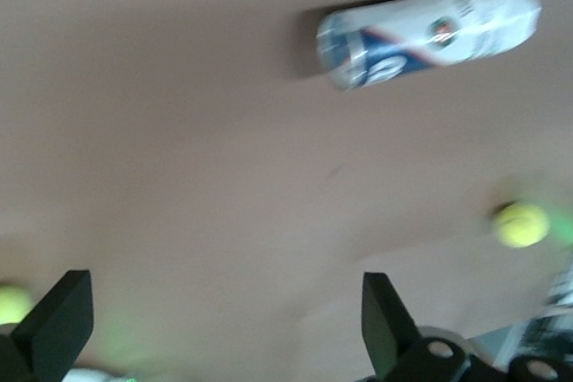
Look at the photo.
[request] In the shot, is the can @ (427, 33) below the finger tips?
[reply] no
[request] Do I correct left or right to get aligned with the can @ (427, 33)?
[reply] right
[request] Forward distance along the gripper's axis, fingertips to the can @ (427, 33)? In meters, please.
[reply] 0.279
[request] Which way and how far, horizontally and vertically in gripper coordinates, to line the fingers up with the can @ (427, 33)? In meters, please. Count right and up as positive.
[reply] 0.172, 0.124
